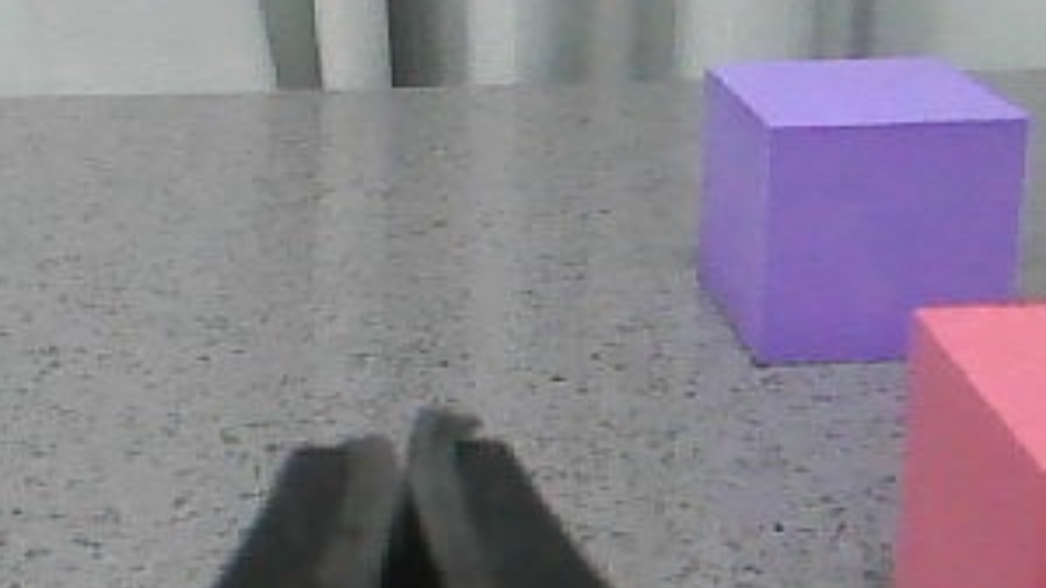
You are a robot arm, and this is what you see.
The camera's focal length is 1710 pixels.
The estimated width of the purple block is 82 millimeters.
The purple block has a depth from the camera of 399 millimeters.
